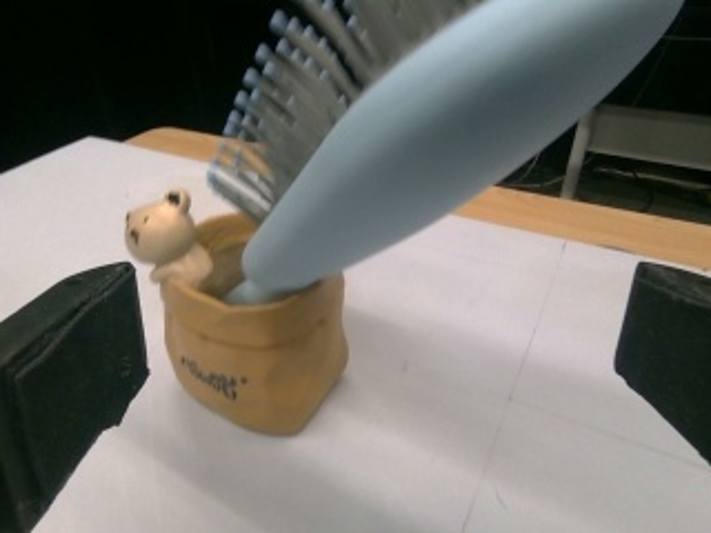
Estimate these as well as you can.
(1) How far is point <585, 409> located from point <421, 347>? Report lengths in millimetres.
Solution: 82
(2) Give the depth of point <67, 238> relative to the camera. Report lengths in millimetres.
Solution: 363
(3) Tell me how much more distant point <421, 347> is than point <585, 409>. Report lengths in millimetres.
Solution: 36
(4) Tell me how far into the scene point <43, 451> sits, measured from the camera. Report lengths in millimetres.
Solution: 62
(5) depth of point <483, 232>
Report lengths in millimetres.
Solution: 351
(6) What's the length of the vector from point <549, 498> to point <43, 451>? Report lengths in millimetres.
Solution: 185
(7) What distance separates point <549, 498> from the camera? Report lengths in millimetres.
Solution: 189
